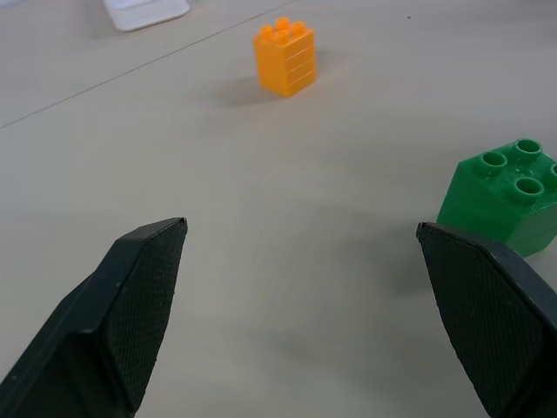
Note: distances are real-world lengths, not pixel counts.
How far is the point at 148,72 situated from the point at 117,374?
0.318 meters

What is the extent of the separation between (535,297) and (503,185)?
0.250 feet

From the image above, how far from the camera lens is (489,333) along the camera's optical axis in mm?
68

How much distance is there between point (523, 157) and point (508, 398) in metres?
0.098

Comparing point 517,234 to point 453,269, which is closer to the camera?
point 453,269

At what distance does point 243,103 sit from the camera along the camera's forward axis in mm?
254

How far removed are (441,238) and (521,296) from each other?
3.0 centimetres

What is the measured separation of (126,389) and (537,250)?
0.516ft

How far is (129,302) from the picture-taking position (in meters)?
0.064

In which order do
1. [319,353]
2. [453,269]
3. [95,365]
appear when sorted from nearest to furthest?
[95,365], [453,269], [319,353]

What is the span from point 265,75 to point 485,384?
240mm

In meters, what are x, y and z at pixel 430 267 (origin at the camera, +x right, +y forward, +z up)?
(0.041, 0.093, -0.016)

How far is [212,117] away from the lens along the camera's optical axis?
24.6cm

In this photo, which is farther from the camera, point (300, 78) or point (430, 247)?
point (300, 78)

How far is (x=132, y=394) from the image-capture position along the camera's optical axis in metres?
0.066

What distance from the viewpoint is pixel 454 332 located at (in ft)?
0.258

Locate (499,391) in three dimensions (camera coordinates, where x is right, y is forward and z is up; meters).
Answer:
(0.042, 0.065, -0.034)

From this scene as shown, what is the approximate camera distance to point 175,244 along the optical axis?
9.3 cm

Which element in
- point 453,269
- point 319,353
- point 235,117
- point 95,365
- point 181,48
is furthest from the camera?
point 181,48

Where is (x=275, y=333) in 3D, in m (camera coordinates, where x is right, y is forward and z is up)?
(-0.001, 0.121, -0.043)

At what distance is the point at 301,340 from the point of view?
0.390 feet

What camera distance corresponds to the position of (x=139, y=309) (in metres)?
0.068

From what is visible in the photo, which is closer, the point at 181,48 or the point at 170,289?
the point at 170,289
